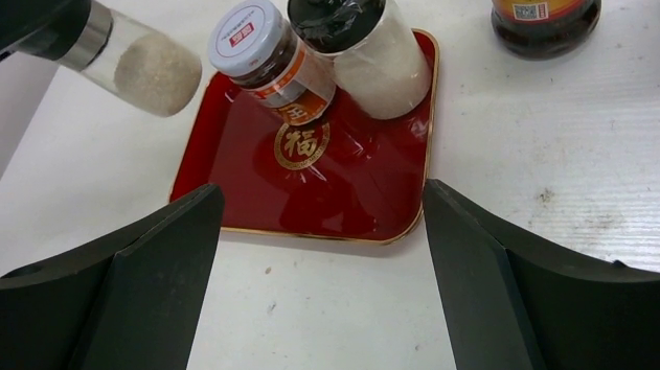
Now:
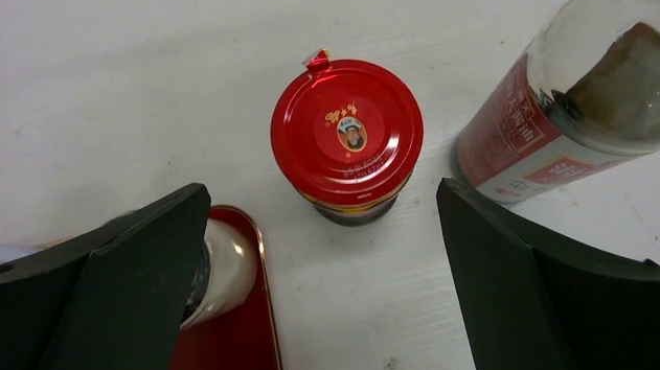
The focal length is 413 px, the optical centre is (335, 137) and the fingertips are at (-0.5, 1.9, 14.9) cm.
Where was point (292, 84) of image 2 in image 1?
out of view
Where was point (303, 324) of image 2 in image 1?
[460, 143]
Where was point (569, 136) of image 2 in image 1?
out of view
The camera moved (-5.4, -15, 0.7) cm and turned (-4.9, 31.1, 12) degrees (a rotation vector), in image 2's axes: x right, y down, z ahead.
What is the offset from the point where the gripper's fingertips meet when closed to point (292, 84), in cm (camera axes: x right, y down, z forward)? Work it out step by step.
Same point in image 1: out of view, so can't triangulate
Depth by eye ≈ 18.4 cm
Right of the camera = (x - centre x) * depth / focal length = (292 - 335) * 18.4 / 413 = -1.9 cm
Down from the camera = (y - centre y) * depth / focal length = (84 - 137) * 18.4 / 413 = -2.4 cm
From the fingertips = (right, down, depth) - fingertips = (-1.9, -2.4, 18.4) - (-0.5, 1.9, 14.9) = (-1.4, -4.3, 3.5) cm
If I closed now, would that point be between the fingertips? no
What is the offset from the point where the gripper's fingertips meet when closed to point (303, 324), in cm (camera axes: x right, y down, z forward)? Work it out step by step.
Same point in image 1: (460, 143)
Lens distortion: small
Without the rotation = (460, 143) rotated by (4.9, -31.1, -12) degrees = (226, 105)
Disparity in y = 105 - 324 = -219 px
Pixels from centre = 105 - 137 = -32 px
Depth = (focal length * move down - pixels from centre * move ahead) / disparity = (413 * (-15) - (-32) * 0.7) / (-219) = (-6195 - (-22.4)) / (-219) = -6172.6 / (-219) = 28.2 cm
Right of the camera = (x - centre x) * depth / focal length = (303 - 335) * 28.2 / 413 = -2.2 cm
Down from the camera = (y - centre y) * depth / focal length = (324 - 137) * 28.2 / 413 = 12.8 cm
From the fingertips = (right, down, depth) - fingertips = (-2.2, 12.8, 28.2) - (-0.5, 1.9, 14.9) = (-1.7, 10.9, 13.3) cm
If I closed now, would that point be between the fingertips? no
